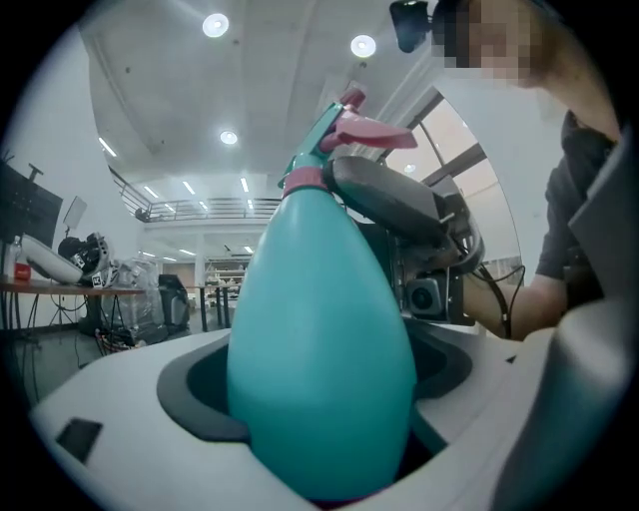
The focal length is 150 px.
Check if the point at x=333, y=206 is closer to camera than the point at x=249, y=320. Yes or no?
no
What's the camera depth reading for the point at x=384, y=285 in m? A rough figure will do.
around 0.06 meters
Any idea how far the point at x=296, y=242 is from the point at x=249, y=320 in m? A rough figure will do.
around 0.04 meters
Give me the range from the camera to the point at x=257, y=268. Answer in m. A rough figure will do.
around 0.06 meters
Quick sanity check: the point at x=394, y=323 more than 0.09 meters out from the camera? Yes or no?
no
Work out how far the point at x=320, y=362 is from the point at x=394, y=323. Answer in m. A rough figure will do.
around 0.03 meters
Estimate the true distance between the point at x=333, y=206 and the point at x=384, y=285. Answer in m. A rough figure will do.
around 0.05 meters
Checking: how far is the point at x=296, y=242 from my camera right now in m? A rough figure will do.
around 0.06 meters
